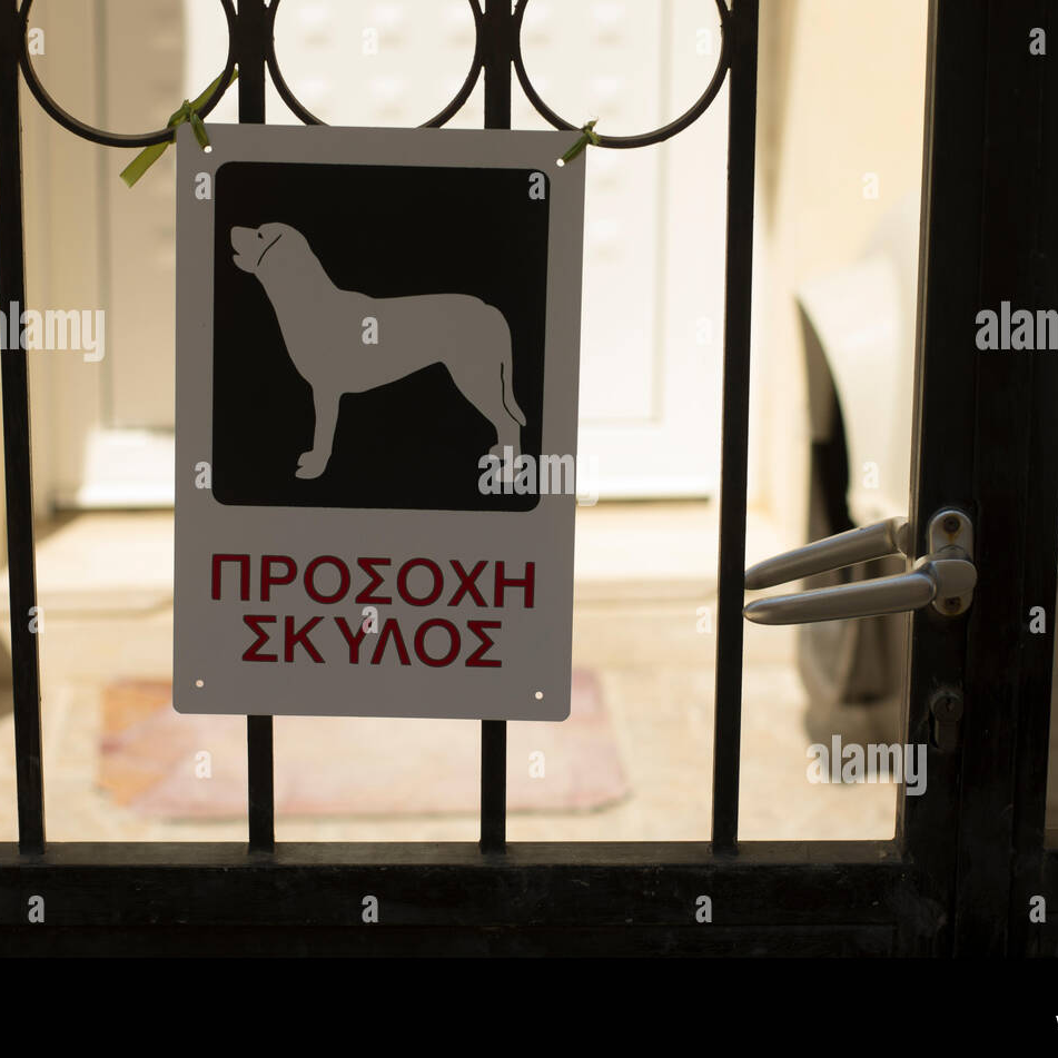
> If I set the white sign board beside the silver door handle @ 874,594, which one is bigger? Tell me briefly.
That's the white sign board.
> What depth would a depth sensor at the camera report for the white sign board (inches)? Tell me briefly.
That's 44 inches.
> Planning a pinch grasp on the white sign board: how wide is it (inches)? Tell me briefly.
Roughly 8 inches.
> Roughly how long would you say the doormat is (inches)? Tell me briefly.
Maybe 26 inches.
